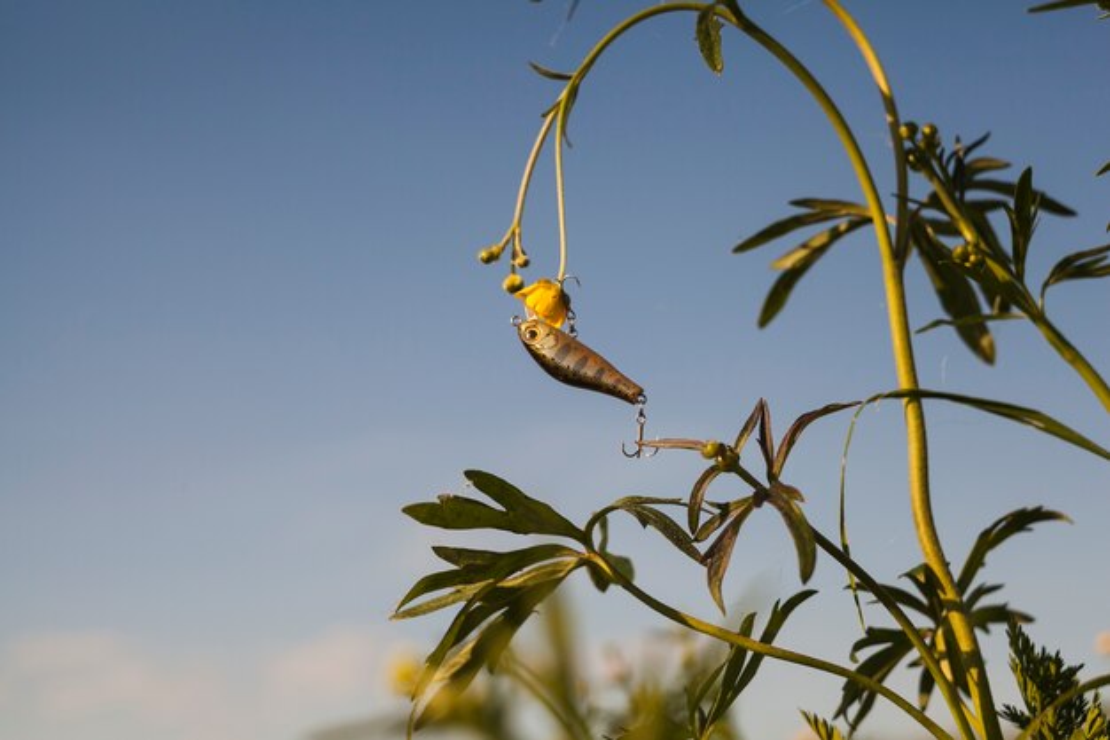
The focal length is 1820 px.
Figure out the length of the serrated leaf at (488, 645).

Roughly 6.7 centimeters.

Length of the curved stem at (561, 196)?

Roughly 6.4 centimeters.

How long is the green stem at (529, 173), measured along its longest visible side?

Roughly 4.5 centimeters.

